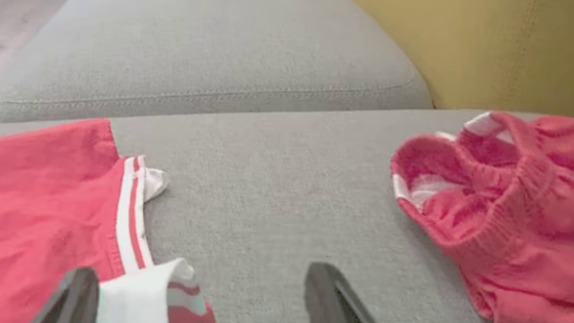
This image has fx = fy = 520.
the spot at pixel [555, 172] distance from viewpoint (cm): 26.0
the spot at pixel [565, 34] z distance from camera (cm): 55.7
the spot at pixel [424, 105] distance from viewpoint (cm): 65.4
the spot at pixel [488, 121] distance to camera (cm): 32.5
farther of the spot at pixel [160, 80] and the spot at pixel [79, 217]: spot at pixel [160, 80]
